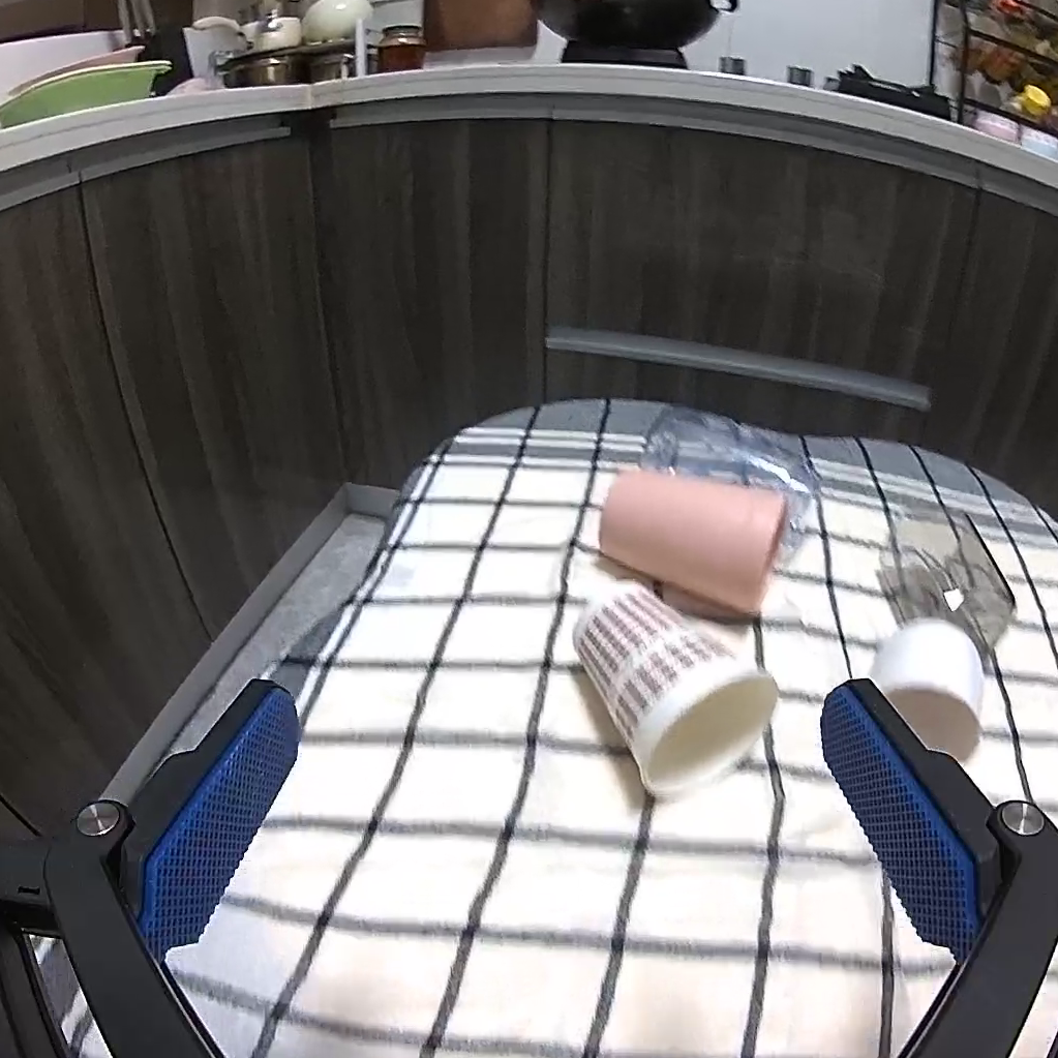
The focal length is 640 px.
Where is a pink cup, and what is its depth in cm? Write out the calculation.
Position in the image: (707, 537)
Opposite edges: (603, 509), (773, 558)
Size in pixels = sqrt((773 - 603)^2 + (558 - 509)^2) = 177 px
True size: about 10.9 cm
Distance = focal length * true size / size in pixels = 640 * 10.9 / 177 = 39.4 cm
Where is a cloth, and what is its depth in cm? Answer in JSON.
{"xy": [465, 939], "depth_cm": 21.3}
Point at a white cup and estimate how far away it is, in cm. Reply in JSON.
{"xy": [926, 668], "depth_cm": 26.0}
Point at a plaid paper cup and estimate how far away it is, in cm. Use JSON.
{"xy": [690, 705], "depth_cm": 24.7}
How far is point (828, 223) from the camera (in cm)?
74.0
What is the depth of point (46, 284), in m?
0.448
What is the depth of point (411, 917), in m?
0.219
